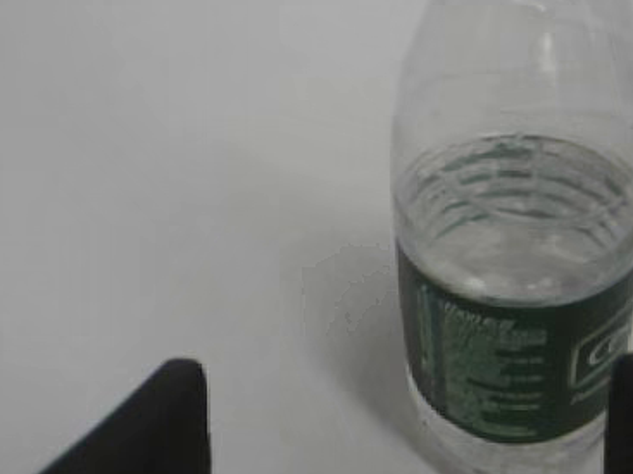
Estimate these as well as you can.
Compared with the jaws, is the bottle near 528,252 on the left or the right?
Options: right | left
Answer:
right
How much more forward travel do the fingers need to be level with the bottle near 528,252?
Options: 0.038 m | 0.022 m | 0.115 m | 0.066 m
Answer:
0.066 m
